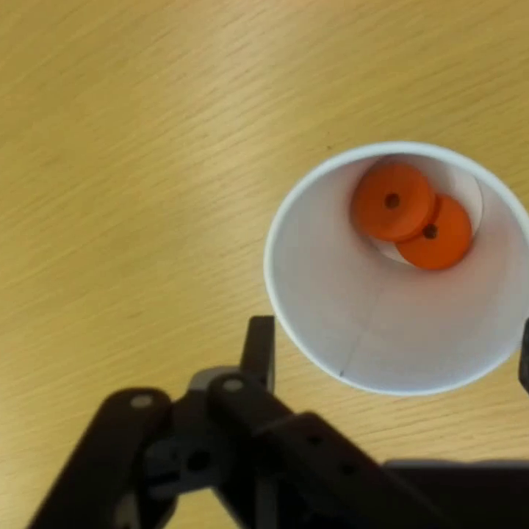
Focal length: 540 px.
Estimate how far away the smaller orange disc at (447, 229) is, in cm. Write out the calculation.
Physical size ≈ 3.5 cm
Edges: (416, 266), (464, 209)
Apparent size = √((464 − 416)² + (266 − 209)²) = 75 px
Distance from the camera = focal length × physical size / apparent size = 540 × 3.5 / 75 = 25.2 cm
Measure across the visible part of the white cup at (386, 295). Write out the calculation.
Physical size ≈ 8.8 cm
Edges: (338, 378), (468, 159)
Apparent size = √((468 − 338)² + (378 − 159)²) = 255 px
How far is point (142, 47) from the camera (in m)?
0.288
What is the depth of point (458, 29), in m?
0.243
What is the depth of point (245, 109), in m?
0.283
